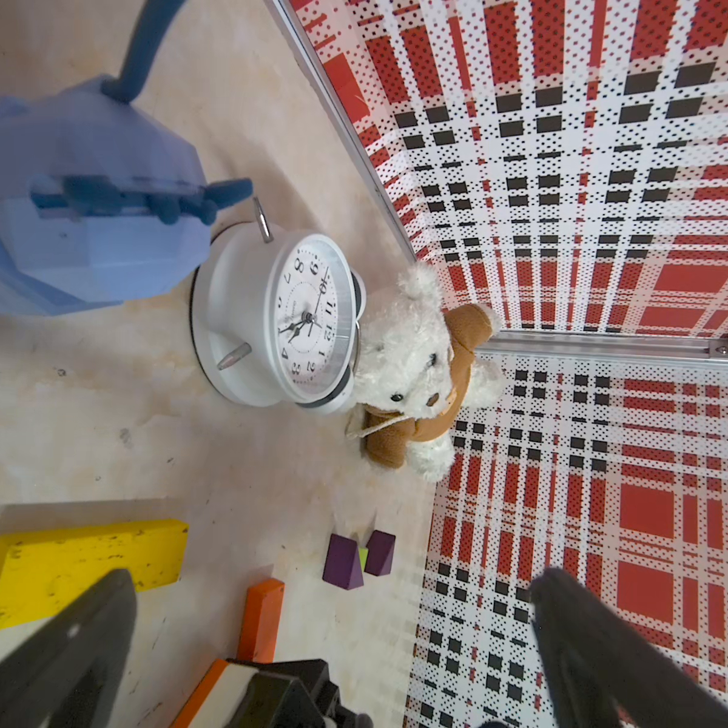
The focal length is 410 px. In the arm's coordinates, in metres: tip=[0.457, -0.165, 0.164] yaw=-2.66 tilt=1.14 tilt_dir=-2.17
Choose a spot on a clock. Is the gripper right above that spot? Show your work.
Clock: at (298, 316)
Spot straight below the gripper: (10, 492)
Gap right in the picture ≈ 0.136 m
Gap up in the picture ≈ 0.073 m
Picture right, in the arm's axes = (cos(yaw), sin(yaw)) = (cos(-2.66), sin(-2.66)) = (-0.886, -0.463)
Picture up, in the arm's axes = (-sin(yaw), cos(yaw)) = (0.463, -0.886)
Move = gap right × picture right + gap up × picture up = 0.136 × (-0.886, -0.463) + 0.073 × (0.463, -0.886) = (-0.087, -0.128) m
Goal = tip + move = (0.457, -0.165) + (-0.087, -0.128) = (0.370, -0.293) m
Distance to move = √((-0.087)² + (-0.128)²) = 0.155 m
Lined up (within 0.02 m)? 0.155 ≥ 0.02, so no
